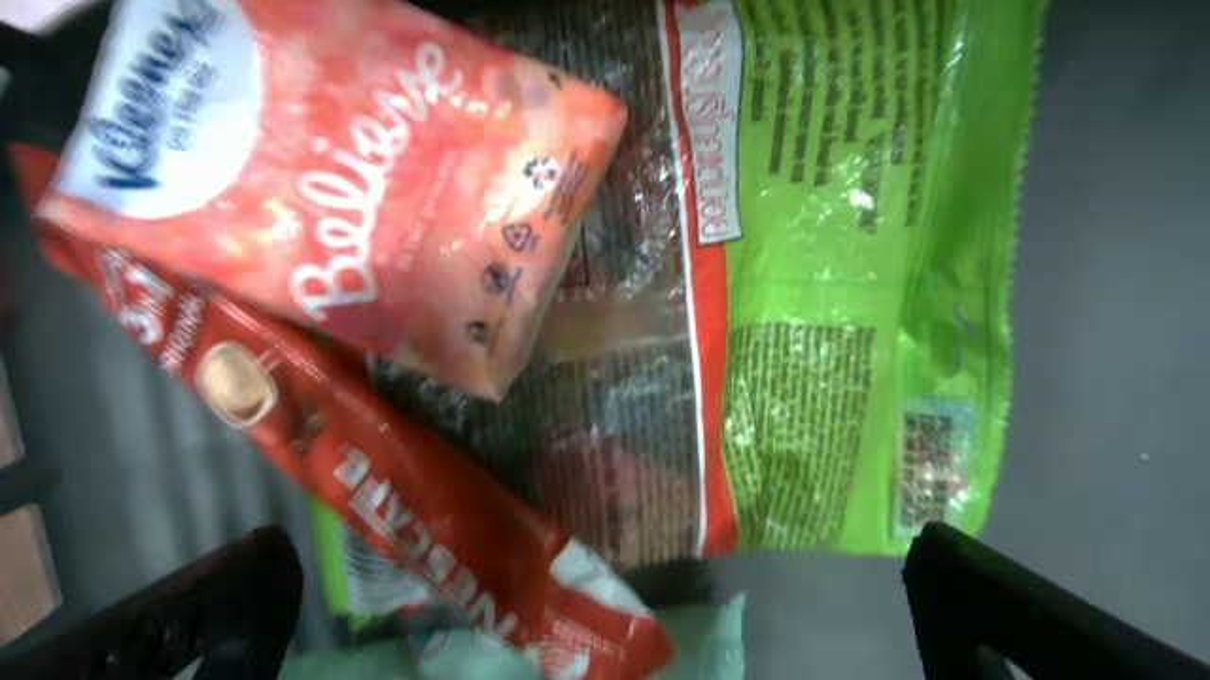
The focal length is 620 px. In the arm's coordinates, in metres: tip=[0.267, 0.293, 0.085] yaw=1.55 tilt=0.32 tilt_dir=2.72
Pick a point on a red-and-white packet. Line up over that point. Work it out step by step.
Red-and-white packet: at (535, 588)
Spot straight below the gripper: (579, 471)
Gap right in the picture ≈ -0.010 m
Gap up in the picture ≈ -0.017 m
Picture right, in the arm's axes = (cos(yaw), sin(yaw)) = (cos(1.55), sin(1.55)) = (0.021, 1.000)
Picture up, in the arm's axes = (-sin(yaw), cos(yaw)) = (-1.000, 0.021)
Move = gap right * picture right + gap up * picture up = -0.010 * (0.021, 1.000) + (-0.017) * (-1.000, 0.021) = (0.017, -0.010) m
New position = tip + move = (0.267, 0.293) + (0.017, -0.010) = (0.284, 0.283) m
Distance to move = sqrt(0.017^2 + (-0.010)^2) = 0.01972 m
Lined up before moving (within 0.02 m)? 0.01972 < 0.02, so yes
